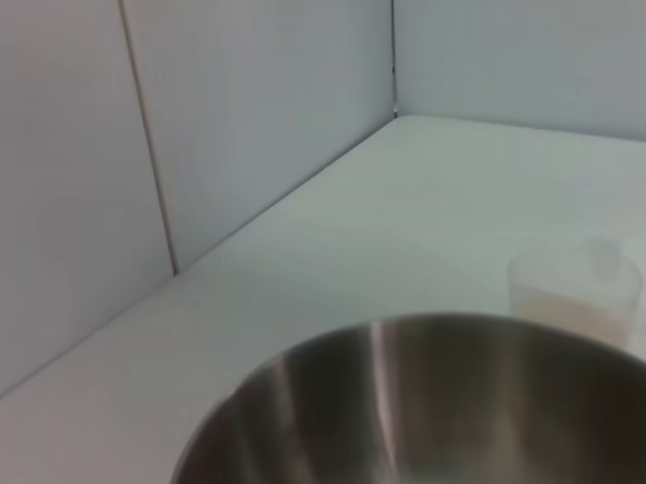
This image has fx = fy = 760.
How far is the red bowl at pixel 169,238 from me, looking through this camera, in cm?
I'd need a view that shows the red bowl, and this one doesn't.
At which pixel can you see a wall, and how far away, in cm?
247,93, 63.3 cm
Tell me how far into the scene pixel 157,104 sits, measured from the camera. Measure in cm.
About 54.6 cm
Quick one: depth of the bowl at pixel 459,431, in cm?
About 39.7 cm
